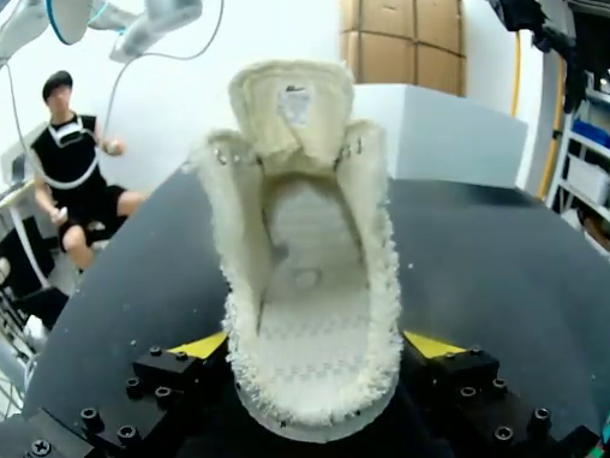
distance camera pixel (x=486, y=308)
Give it in millimetres. Reply in plain English.
Answer:
It's roughly 138 millimetres from the lens.
Range to pixel (x=404, y=81), in millimetres? Reply in plain English.
Answer:
1211 millimetres.
Pixel (x=154, y=64) — depth, in millimetres? Reply in plain English.
Answer:
I'd say 1141 millimetres.
Find the depth of pixel (x=187, y=85). Give it in millimetres. Reply in plain English.
Answer:
About 1258 millimetres from the camera.
How far does pixel (x=154, y=64) sit from pixel (x=492, y=148), in millimetres? Reply in plain English.
Answer:
I'd say 1755 millimetres.
